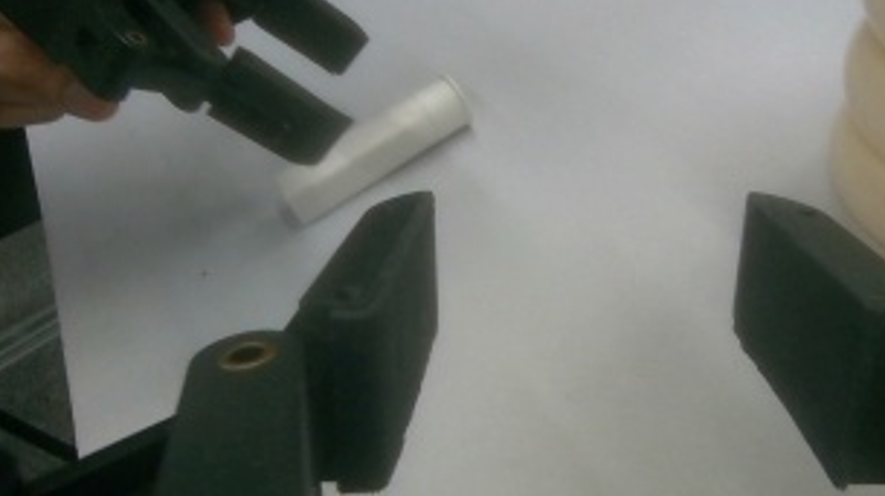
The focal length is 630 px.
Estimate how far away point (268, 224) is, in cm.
28.1
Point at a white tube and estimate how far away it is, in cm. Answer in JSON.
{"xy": [393, 137], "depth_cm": 27.6}
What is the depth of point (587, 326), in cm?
21.6
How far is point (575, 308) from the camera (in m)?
0.222
